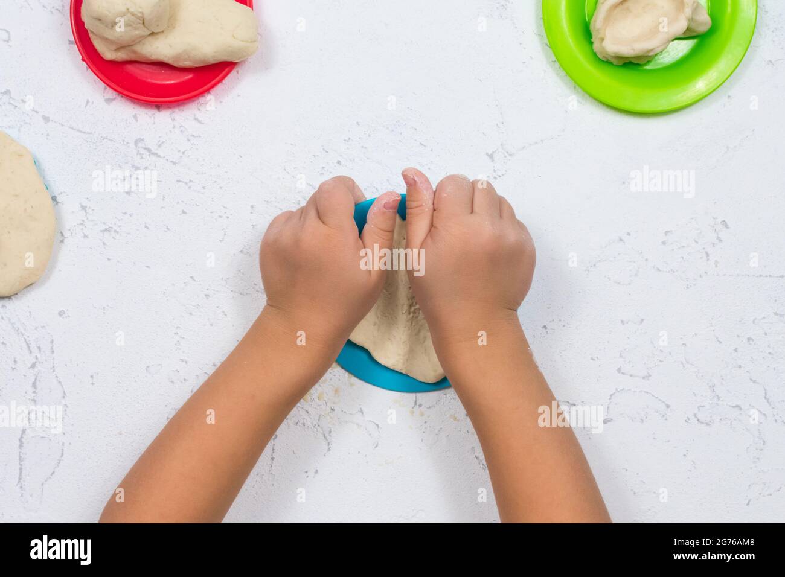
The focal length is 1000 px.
Tell me the distance from the camera to the salt dough @ [400, 326]. Use cm. Reply in plain English.
50.3 centimeters.
